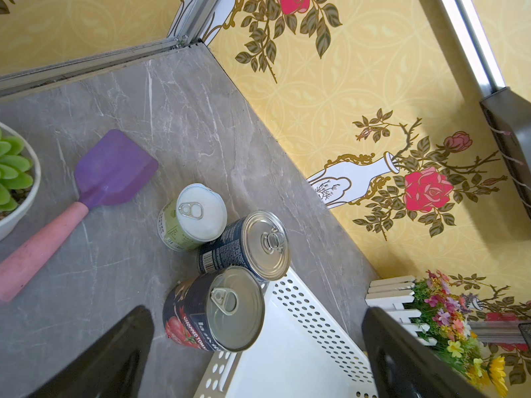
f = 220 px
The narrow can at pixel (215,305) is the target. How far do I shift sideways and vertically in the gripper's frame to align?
Go 1.4 inches left and 3.9 inches down.
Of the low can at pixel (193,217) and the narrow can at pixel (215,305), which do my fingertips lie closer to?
Should be the narrow can.
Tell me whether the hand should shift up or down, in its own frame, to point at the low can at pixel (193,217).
Go down.
